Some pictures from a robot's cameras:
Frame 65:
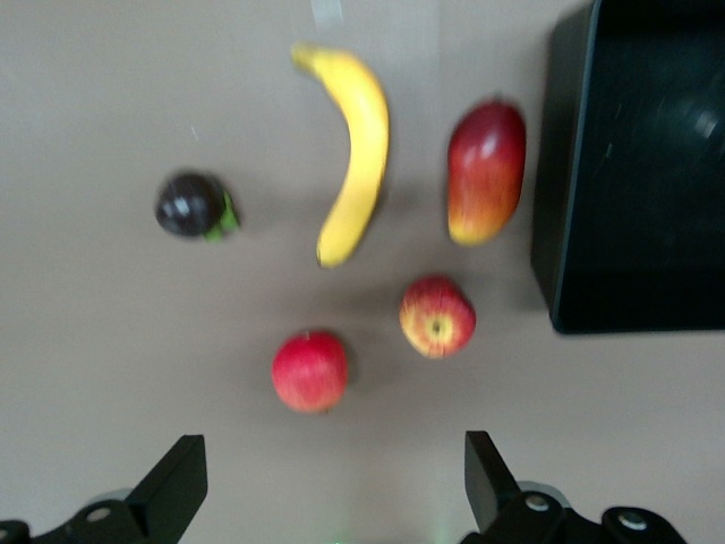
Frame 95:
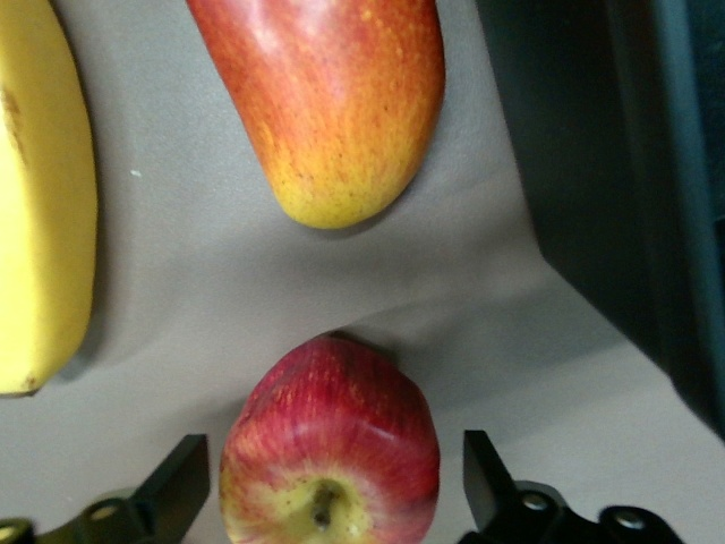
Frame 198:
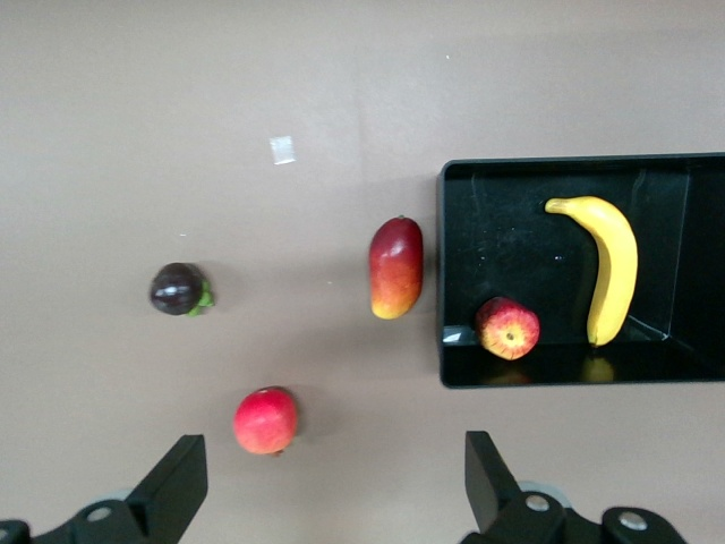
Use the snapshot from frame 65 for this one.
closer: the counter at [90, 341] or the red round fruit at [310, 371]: The red round fruit.
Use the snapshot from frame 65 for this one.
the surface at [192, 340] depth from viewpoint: 19.2 inches.
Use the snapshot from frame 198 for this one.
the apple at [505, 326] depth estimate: 19.4 inches.
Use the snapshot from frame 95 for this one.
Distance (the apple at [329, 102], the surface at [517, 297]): 4.1 inches.
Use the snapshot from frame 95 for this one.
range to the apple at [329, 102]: 4.1 inches.
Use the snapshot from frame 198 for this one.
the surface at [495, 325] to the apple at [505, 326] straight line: 0.4 inches.
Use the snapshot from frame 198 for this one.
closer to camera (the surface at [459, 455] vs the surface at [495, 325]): The surface at [495, 325].
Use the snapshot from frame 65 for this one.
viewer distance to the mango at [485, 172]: 13.6 inches.
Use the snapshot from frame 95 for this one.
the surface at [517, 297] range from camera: 6.6 inches.
